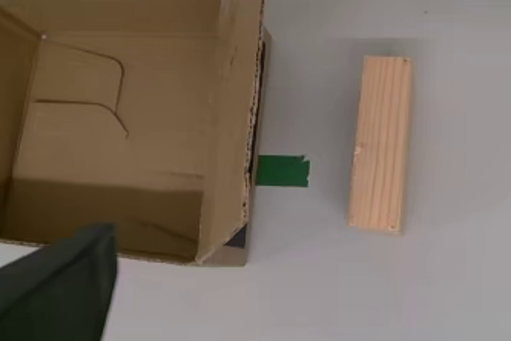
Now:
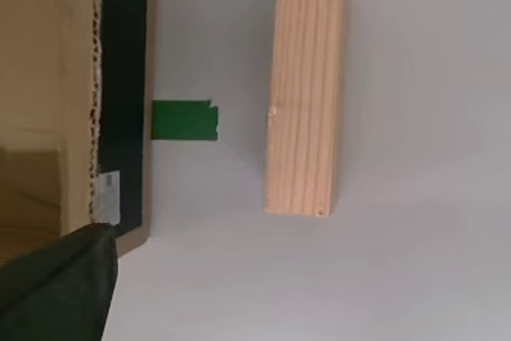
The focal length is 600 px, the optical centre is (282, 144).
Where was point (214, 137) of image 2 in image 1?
[305, 184]
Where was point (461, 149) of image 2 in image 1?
[503, 197]
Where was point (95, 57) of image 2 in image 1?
[257, 76]
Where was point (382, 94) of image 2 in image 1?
[439, 153]
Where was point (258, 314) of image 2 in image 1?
[334, 331]
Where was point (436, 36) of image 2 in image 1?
[481, 110]
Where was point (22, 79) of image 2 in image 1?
[159, 135]
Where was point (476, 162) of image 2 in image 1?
out of view
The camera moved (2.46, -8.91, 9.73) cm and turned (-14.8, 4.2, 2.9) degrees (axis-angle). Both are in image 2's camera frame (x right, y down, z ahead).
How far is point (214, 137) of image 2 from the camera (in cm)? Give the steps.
Match in image 1: (305, 184)
Lens distortion: small
With the camera's turn undone = (305, 184) rotated by (14.8, -4.2, -2.9) degrees = (259, 27)
Disparity in y = 27 - 137 = -110 px
Pixels from centre = 27 - 144 = -117 px
Depth = (focal length * move down - pixels from centre * move ahead) / disparity = (600 * (-8.91) - (-117) * 9.73) / (-110) = (-5346 - (-1138.41)) / (-110) = -4207.59 / (-110) = 38.3 cm
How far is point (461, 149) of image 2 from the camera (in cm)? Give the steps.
Match in image 1: (503, 197)
Lens distortion: small
With the camera's turn undone = (503, 197) rotated by (14.8, -4.2, -2.9) degrees = (455, 31)
Disparity in y = 31 - 149 = -118 px
Pixels from centre = 31 - 144 = -113 px
Depth = (focal length * move down - pixels from centre * move ahead) / disparity = (600 * (-8.91) - (-113) * 9.73) / (-118) = (-5346 - (-1099.49)) / (-118) = -4246.51 / (-118) = 36.0 cm
